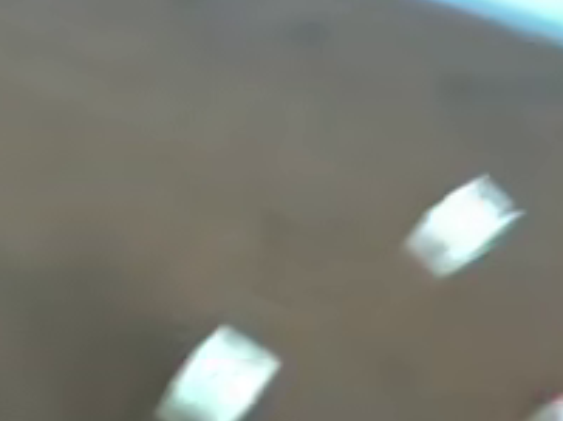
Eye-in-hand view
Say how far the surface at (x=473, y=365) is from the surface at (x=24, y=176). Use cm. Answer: ~23.7 cm
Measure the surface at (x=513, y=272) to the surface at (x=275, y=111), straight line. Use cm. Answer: ~15.5 cm
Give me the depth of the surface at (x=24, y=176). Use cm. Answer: ~43.8 cm
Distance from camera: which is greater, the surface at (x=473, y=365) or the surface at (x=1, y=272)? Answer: the surface at (x=473, y=365)
